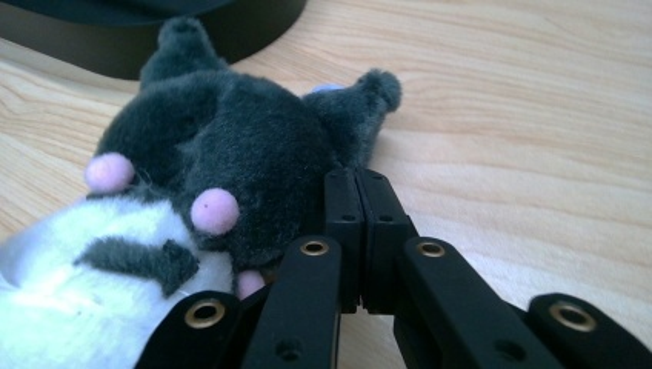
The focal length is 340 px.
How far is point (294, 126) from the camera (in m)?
0.09
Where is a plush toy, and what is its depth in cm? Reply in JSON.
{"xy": [220, 148], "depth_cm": 8.2}
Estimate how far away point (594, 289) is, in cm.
10.5
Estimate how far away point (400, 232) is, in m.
0.07
